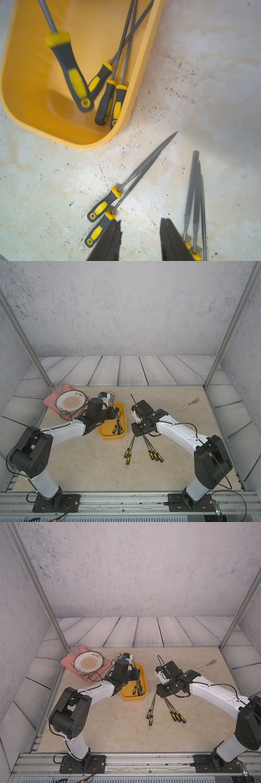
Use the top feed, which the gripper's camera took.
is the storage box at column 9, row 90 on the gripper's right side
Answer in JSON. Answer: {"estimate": false}
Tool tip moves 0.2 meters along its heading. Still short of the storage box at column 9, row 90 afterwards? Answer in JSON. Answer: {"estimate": false}
